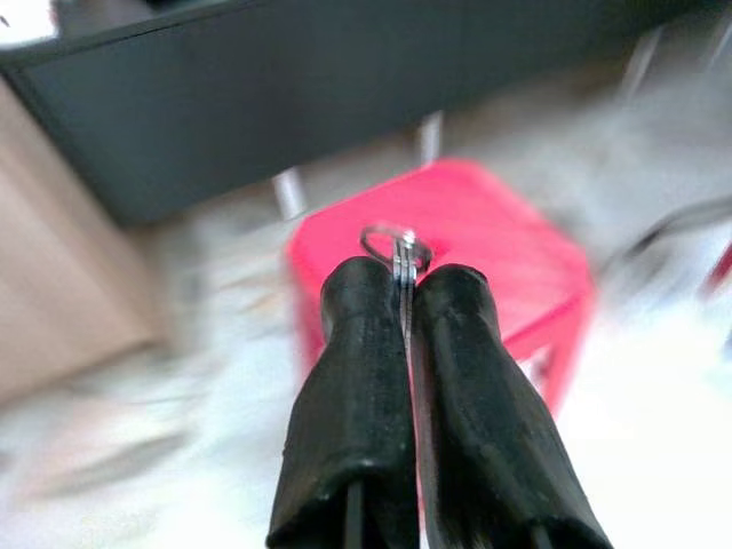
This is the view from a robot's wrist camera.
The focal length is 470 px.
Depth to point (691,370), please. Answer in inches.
roughly 34.6 in
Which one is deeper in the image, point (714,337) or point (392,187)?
point (714,337)
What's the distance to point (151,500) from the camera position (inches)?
roughly 32.8 in
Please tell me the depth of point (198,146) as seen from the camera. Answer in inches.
roughly 33.8 in
